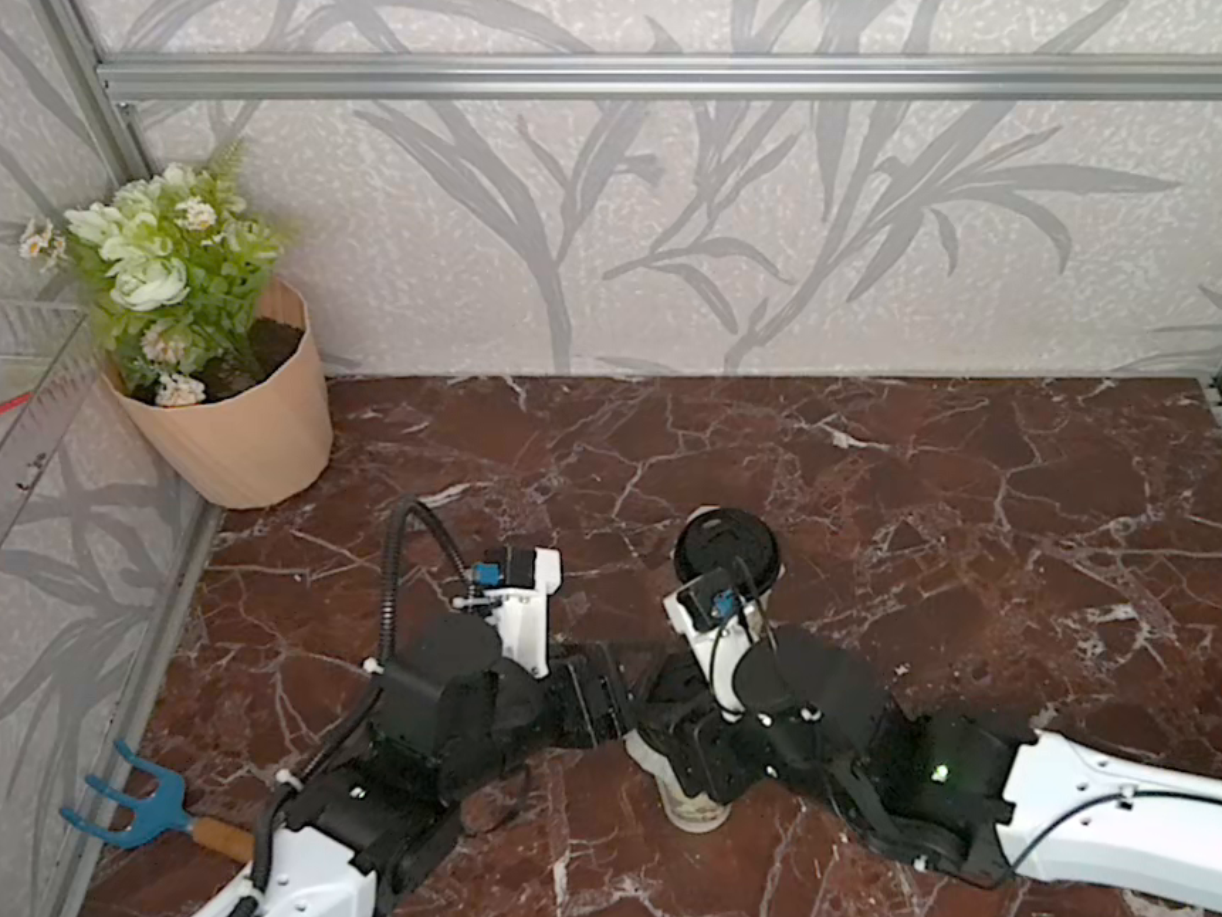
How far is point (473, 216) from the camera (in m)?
1.10
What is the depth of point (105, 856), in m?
0.89
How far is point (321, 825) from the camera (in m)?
0.58
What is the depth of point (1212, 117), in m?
1.02
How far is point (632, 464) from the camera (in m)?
1.16
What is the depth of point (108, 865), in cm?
88.0
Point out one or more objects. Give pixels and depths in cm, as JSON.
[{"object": "blue plastic fork clip", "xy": [161, 814], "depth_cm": 90.2}, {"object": "potted white flower plant", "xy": [217, 354], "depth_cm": 105.7}]
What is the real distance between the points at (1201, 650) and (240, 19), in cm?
107.0
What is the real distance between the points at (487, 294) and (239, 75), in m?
0.33
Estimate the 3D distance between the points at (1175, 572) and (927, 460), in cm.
27.6
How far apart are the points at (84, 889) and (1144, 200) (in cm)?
118.8
